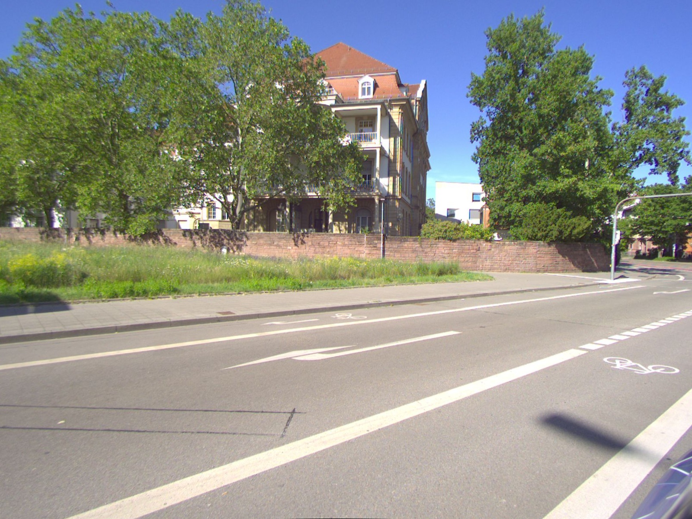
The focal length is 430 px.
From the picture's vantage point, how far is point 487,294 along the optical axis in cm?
1625

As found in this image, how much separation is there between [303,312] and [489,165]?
114ft

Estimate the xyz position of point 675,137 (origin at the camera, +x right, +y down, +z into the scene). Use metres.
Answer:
(22.29, -7.95, 29.30)

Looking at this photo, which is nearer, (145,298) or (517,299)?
(145,298)

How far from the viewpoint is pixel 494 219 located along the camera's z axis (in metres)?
62.3

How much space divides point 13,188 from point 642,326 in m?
48.8

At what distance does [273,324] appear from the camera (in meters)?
8.99

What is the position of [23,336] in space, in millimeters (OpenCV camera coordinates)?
(-5358, 1229, 7063)

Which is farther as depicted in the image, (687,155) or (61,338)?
(687,155)

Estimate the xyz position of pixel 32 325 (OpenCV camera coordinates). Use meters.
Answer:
(-5.57, 1.13, 7.54)

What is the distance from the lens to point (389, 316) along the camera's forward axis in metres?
10.4

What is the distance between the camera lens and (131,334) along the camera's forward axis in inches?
304

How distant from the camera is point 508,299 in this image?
14823 mm

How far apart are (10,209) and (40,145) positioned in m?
24.7

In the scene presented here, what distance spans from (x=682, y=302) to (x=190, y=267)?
16.4m

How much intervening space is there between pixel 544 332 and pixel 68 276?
11.9 meters

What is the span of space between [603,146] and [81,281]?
37390 mm

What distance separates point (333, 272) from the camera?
689 inches

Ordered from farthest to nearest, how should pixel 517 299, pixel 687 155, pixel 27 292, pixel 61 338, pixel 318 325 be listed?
pixel 687 155 → pixel 517 299 → pixel 27 292 → pixel 318 325 → pixel 61 338

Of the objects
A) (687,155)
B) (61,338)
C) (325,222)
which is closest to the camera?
(61,338)

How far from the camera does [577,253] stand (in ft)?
111

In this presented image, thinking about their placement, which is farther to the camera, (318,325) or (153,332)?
(318,325)

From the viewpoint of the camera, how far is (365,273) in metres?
18.7
